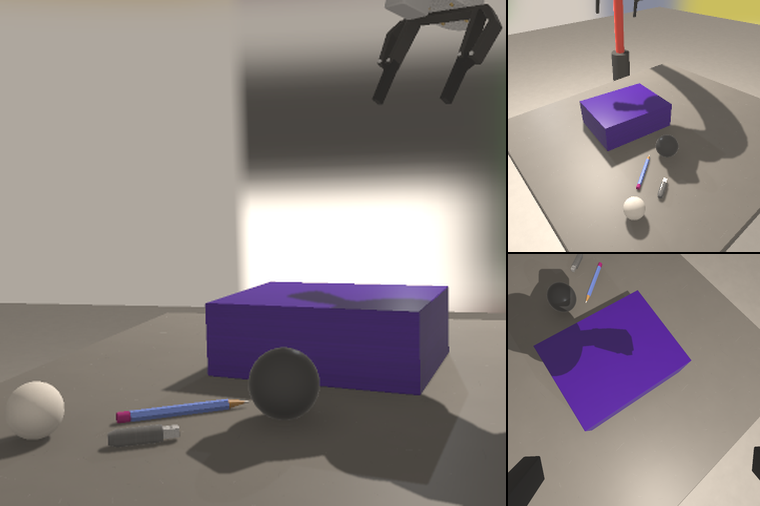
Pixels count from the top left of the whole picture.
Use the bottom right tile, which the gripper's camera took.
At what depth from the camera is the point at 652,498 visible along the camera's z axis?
1.092 feet

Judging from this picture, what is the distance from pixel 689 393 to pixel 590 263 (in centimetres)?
37.6

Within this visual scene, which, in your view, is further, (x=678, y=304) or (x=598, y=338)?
(x=678, y=304)

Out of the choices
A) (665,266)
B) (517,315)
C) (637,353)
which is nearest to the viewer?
(637,353)

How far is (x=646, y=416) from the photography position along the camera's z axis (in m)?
0.367

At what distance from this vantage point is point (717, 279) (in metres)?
1.334

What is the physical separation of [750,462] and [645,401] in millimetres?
1008

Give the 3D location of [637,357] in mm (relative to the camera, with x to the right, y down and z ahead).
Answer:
(6, -37, 316)

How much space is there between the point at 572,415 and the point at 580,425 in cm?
2.5

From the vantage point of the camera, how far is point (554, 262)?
1.434ft

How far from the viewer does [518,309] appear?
40.2 cm

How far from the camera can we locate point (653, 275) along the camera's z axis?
44.8cm

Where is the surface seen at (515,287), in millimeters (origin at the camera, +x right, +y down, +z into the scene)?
(-260, -203, 414)

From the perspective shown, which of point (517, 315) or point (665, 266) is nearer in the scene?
point (517, 315)

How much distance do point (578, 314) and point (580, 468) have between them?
0.309 m

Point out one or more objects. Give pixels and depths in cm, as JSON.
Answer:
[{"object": "plug", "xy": [577, 262], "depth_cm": 42.8}, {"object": "ball", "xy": [561, 296], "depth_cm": 35.9}, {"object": "pencil", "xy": [593, 281], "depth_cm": 42.2}, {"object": "box", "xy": [611, 359], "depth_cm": 31.2}]

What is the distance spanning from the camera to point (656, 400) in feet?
1.233

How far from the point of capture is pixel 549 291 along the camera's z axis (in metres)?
0.360
